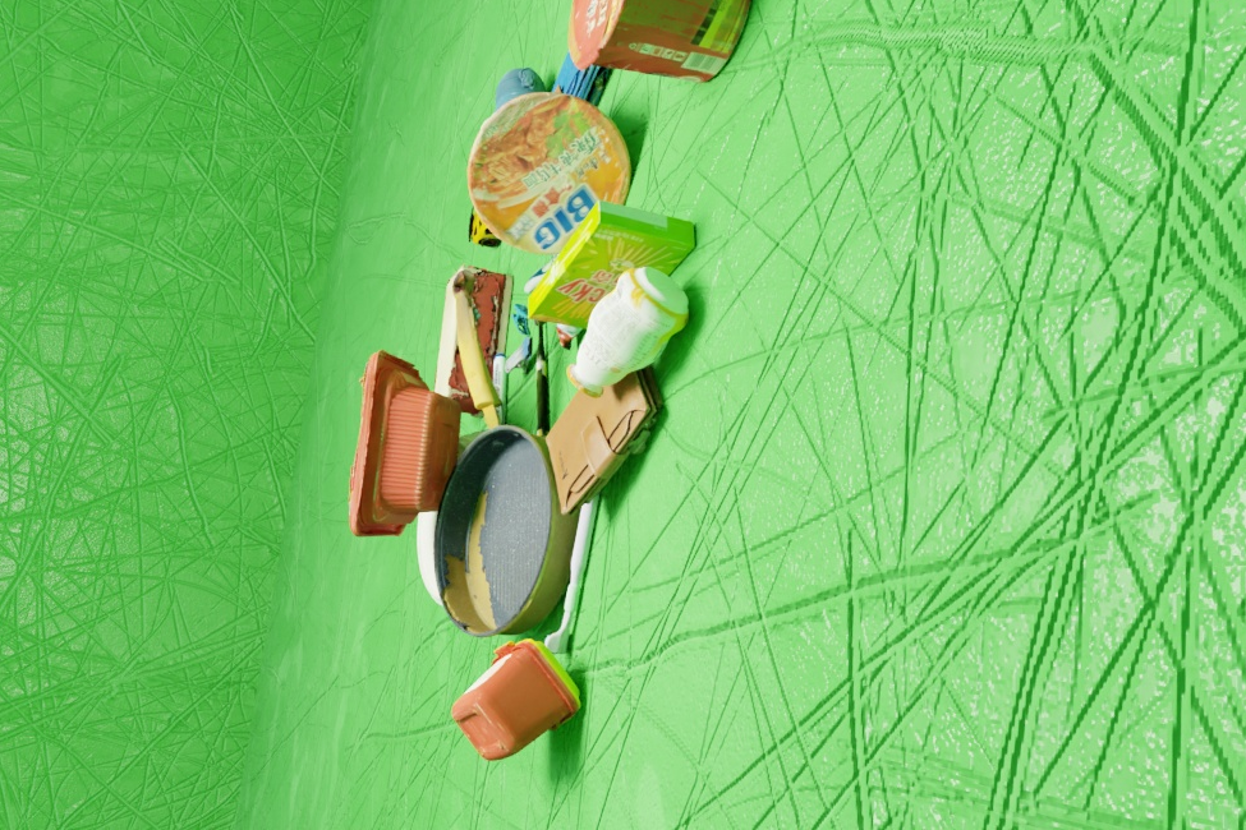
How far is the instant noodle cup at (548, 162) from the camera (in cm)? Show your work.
Edges: (466, 171), (630, 171)
Real size parallel to the image plane ~ 15.7 cm
Size in the image = 630 - 466 = 164 px
Focal length ~ 1170 px
Distance from the camera = focal length * real size / size in the image = 1170 * 15.7 / 164 = 112.0 cm
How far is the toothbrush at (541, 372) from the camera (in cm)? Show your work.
Edges: (542, 322), (543, 437)
Real size parallel to the image plane ~ 11.8 cm
Size in the image = sqrt((543 - 542)**2 + (437 - 322)**2) = 115 px
Distance from the camera = focal length * real size / size in the image = 1170 * 11.8 / 115 = 120.1 cm
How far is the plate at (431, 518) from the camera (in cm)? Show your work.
Edges: (473, 431), (434, 602)
Real size parallel to the image plane ~ 19.0 cm
Size in the image = sqrt((473 - 434)**2 + (602 - 431)**2) = 175 px
Distance from the camera = focal length * real size / size in the image = 1170 * 19.0 / 175 = 127.0 cm
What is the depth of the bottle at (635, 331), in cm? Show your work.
Edges: (670, 278), (579, 389)
Real size parallel to the image plane ~ 11.3 cm
Size in the image = sqrt((670 - 579)**2 + (389 - 278)**2) = 144 px
Distance from the camera = focal length * real size / size in the image = 1170 * 11.3 / 144 = 91.8 cm
